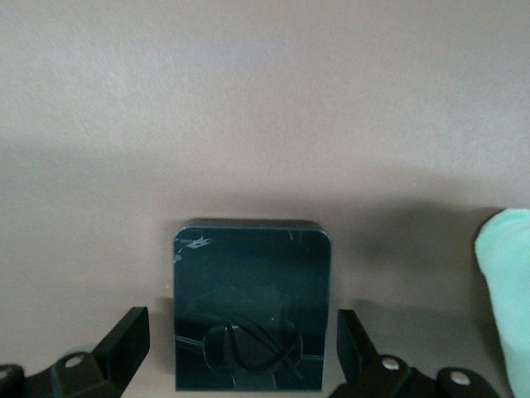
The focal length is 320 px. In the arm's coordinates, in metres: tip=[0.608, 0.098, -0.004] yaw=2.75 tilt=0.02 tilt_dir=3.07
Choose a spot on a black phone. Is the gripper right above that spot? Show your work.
Black phone: at (252, 303)
Going straight down, the gripper lands at: (245, 317)
Offset right in the picture ≈ 0.003 m
Offset up in the picture ≈ 0.015 m
Picture right, in the arm's axes = (cos(yaw), sin(yaw)) = (cos(2.75), sin(2.75)) = (-0.924, 0.382)
Picture up, in the arm's axes = (-sin(yaw), cos(yaw)) = (-0.382, -0.924)
Move = offset right × picture right + offset up × picture up = 0.003 × (-0.924, 0.382) + 0.015 × (-0.382, -0.924) = (-0.009, -0.013) m
Goal = tip + move = (0.608, 0.098) + (-0.009, -0.013) = (0.599, 0.085) m
Length of the move = √((-0.009)² + (-0.013)²) = 0.016 m
Lined up (within 0.02 m)? 0.016 < 0.02, so yes
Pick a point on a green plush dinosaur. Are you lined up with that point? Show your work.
Green plush dinosaur: at (509, 290)
Going straight down, the gripper lands at: (245, 317)
Offset right in the picture ≈ 0.114 m
Offset up in the picture ≈ 0.023 m
Picture right, in the arm's axes = (cos(yaw), sin(yaw)) = (cos(2.75), sin(2.75)) = (-0.924, 0.382)
Picture up, in the arm's axes = (-sin(yaw), cos(yaw)) = (-0.382, -0.924)
Move = offset right × picture right + offset up × picture up = 0.114 × (-0.924, 0.382) + 0.023 × (-0.382, -0.924) = (-0.114, 0.022) m
Goal = tip + move = (0.608, 0.098) + (-0.114, 0.022) = (0.494, 0.120) m
Length of the move = √((-0.114)² + 0.022²) = 0.116 m
Lined up (within 0.02 m)? 0.116 ≥ 0.02, so no
